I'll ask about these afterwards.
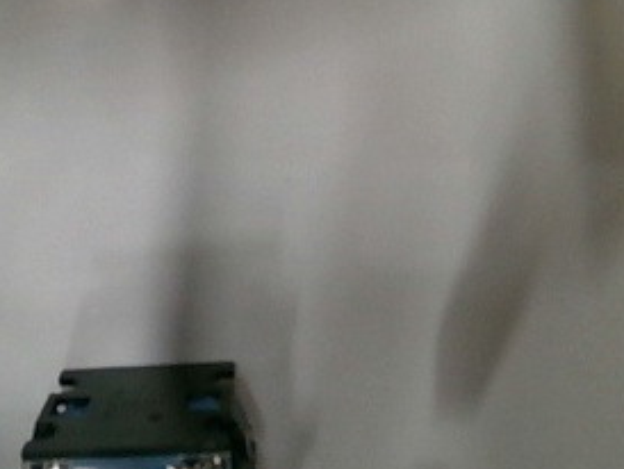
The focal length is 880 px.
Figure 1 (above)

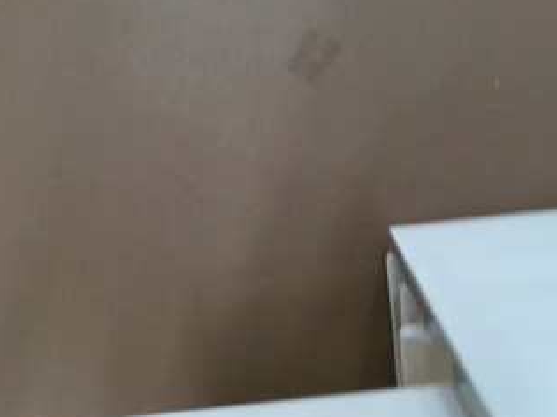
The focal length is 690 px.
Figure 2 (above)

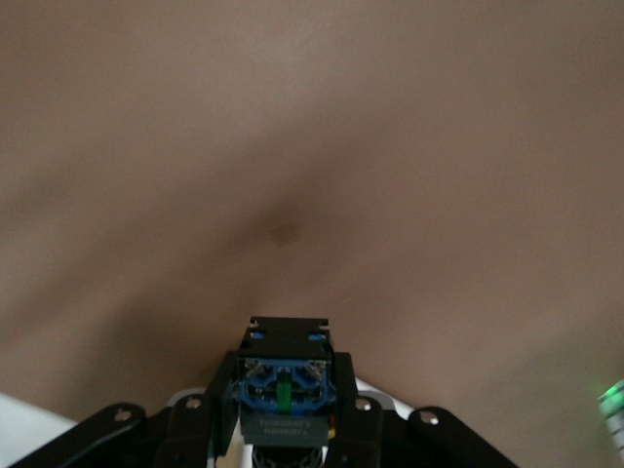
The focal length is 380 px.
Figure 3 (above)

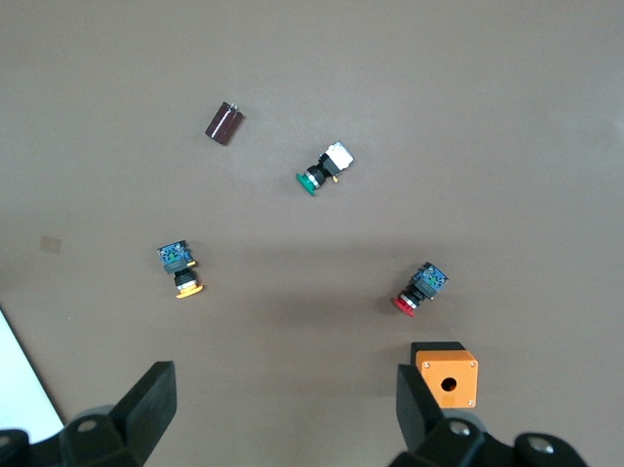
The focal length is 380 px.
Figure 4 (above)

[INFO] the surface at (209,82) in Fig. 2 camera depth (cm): 44.7
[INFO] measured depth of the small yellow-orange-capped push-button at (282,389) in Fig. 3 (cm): 13.5
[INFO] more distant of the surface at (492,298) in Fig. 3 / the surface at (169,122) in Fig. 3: surface at (492,298) in Fig. 3
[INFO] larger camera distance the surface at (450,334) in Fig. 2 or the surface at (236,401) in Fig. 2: surface at (236,401) in Fig. 2
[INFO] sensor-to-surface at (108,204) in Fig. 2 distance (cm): 46.4
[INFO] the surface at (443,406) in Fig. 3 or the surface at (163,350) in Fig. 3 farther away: surface at (443,406) in Fig. 3
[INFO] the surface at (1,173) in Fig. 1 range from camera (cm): 14.9
